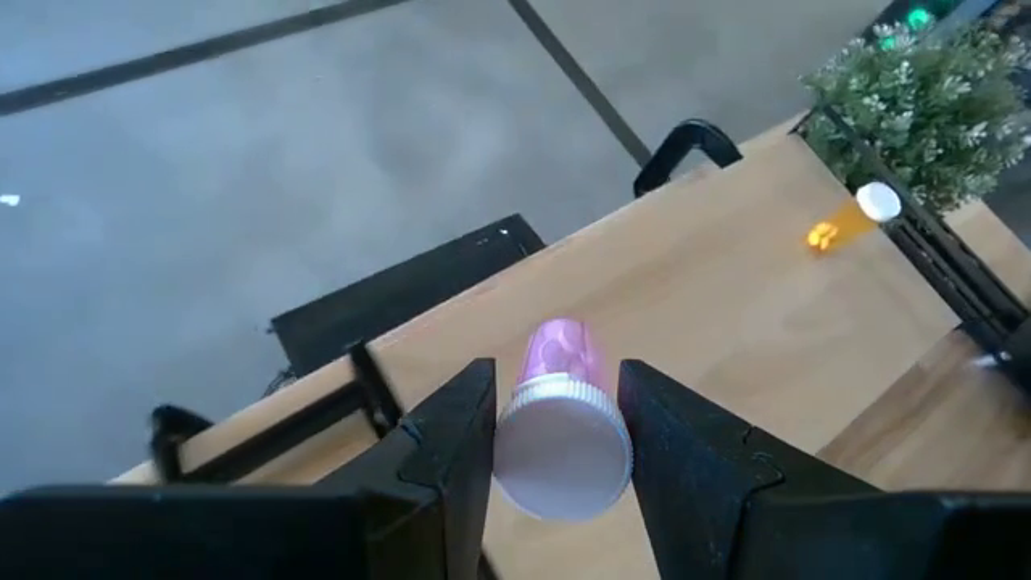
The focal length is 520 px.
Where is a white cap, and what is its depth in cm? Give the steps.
Pixel: (564, 453)
Opposite edges: (563, 374), (563, 519)
Apparent size = 519 - 374 = 145 px
True size ≈ 2.6 cm
Depth = focal length * true size / apparent size = 520 * 2.6 / 145 = 9.3 cm
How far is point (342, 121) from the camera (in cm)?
153.8
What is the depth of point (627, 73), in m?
1.838
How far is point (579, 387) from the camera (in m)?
0.092
